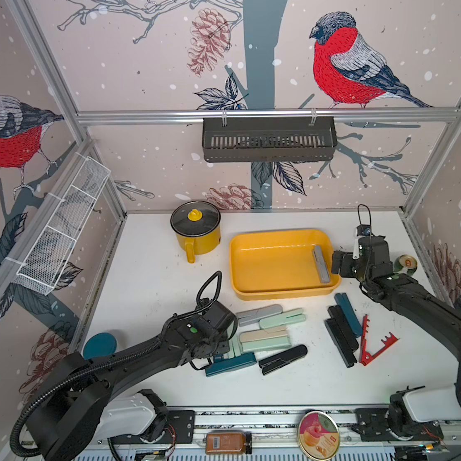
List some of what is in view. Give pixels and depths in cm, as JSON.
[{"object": "small brown box", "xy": [218, 441], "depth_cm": 69.1}, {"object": "round pink tin lid", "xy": [318, 432], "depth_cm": 70.5}, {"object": "mint green pliers", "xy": [298, 314], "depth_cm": 92.1}]
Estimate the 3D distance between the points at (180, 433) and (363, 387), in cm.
49.5
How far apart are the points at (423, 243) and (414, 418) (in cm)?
74.4
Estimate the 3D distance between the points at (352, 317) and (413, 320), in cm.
34.1
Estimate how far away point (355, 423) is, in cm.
75.8
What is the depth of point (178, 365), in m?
0.58
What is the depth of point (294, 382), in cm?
82.5
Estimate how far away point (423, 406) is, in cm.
59.4
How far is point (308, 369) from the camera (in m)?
0.84
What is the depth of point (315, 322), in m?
0.93
